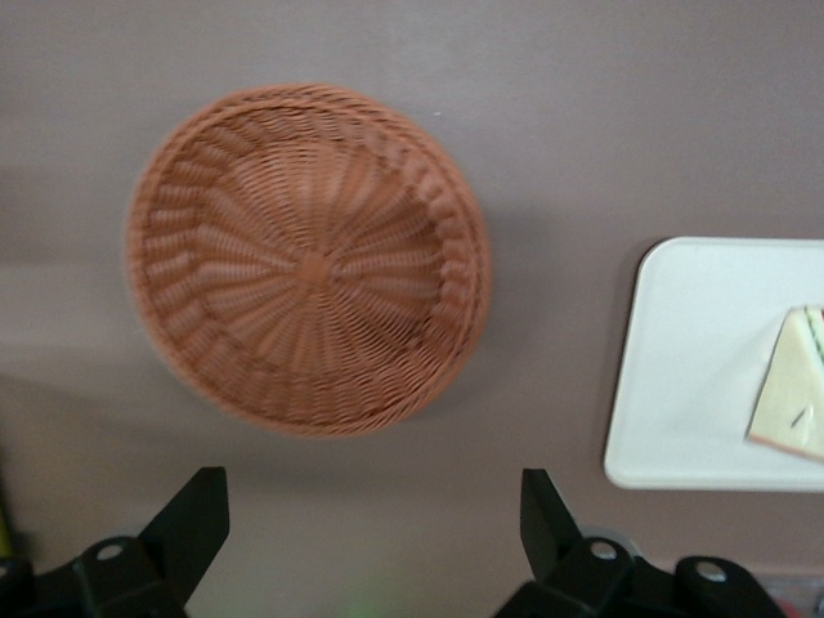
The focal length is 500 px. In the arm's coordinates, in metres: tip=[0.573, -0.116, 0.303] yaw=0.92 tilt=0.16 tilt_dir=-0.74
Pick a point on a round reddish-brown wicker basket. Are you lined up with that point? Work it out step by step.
Round reddish-brown wicker basket: pixel (310, 269)
Spot straight below the gripper: (404, 270)
Gap right in the picture ≈ -0.083 m
Gap up in the picture ≈ 0.001 m
Picture right, in the arm's axes = (cos(yaw), sin(yaw)) = (cos(0.92), sin(0.92)) = (0.606, 0.796)
Picture up, in the arm's axes = (-sin(yaw), cos(yaw)) = (-0.796, 0.606)
Move = gap right * picture right + gap up * picture up = -0.083 * (0.606, 0.796) + 0.001 * (-0.796, 0.606) = (-0.051, -0.065) m
Goal = tip + move = (0.573, -0.116) + (-0.051, -0.065) = (0.522, -0.181) m
Distance to move = sqrt((-0.051)^2 + (-0.065)^2) = 0.083 m
Lined up (within 0.02 m)? 0.083 >= 0.02, so no
